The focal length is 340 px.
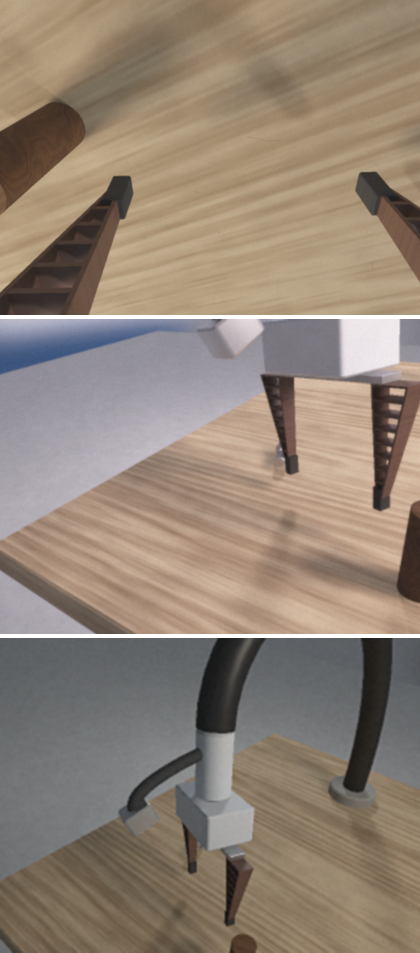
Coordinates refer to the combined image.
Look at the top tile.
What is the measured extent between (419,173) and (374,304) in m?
0.096

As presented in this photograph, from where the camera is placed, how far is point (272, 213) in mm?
194

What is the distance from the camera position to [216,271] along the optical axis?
222mm

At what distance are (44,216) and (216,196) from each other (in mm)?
116

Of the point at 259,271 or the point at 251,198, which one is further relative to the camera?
the point at 259,271

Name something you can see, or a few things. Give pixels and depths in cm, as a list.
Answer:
- cylinder (11,160): 13.5 cm

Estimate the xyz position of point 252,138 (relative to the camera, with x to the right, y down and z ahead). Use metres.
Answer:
(0.022, -0.010, 0.174)

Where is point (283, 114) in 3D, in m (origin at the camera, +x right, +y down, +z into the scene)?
(0.036, -0.021, 0.166)

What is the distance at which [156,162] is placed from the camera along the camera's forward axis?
190 millimetres

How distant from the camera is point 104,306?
0.256m

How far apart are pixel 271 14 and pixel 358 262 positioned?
0.148 metres

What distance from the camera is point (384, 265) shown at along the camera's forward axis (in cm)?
19.9

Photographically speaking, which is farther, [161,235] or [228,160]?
[161,235]

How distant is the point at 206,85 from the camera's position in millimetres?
165

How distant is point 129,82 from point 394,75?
12.2cm

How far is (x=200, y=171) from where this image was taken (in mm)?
188

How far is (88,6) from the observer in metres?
0.156

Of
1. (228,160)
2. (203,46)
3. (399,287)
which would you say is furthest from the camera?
(399,287)
